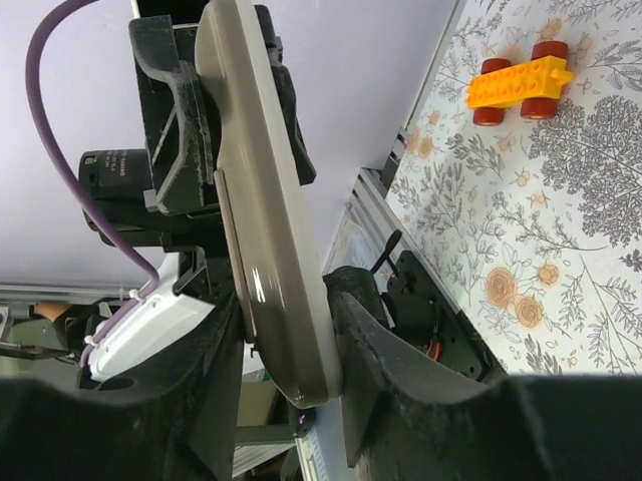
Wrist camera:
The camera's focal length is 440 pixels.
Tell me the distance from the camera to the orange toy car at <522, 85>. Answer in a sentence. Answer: The distance between the lens and the orange toy car at <522, 85> is 0.390 metres.
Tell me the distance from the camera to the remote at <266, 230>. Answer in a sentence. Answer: Relative to the camera, the remote at <266, 230> sits at a depth of 0.123 metres.
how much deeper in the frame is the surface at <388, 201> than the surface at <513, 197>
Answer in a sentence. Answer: Along the optical axis, the surface at <388, 201> is offset behind the surface at <513, 197> by 0.220 metres.
